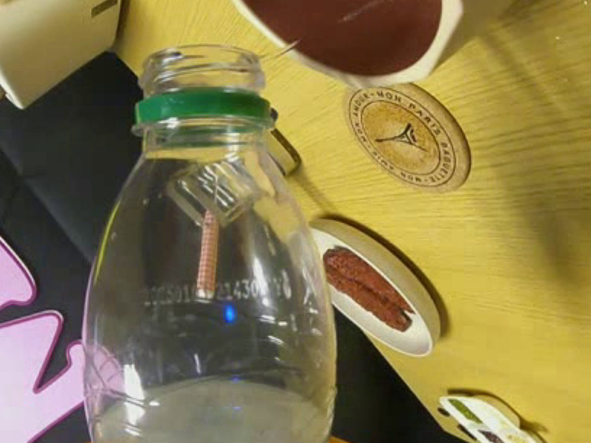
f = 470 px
Estimate the camera's range to the point at (x=12, y=403). (Unit: cm) Roughly is fine. Number only. 56
Roughly how much farther back than the bottle located at (x=212, y=349) is the point at (x=510, y=233) in cm? Roughly is fine. Number only. 21
Compute the depth of the point at (x=193, y=168) in camera coordinates. (Unit: cm) Roughly is fine. Number only. 10
Which is more close to camera, the point at (x=245, y=330) or the point at (x=587, y=403)? point at (x=245, y=330)
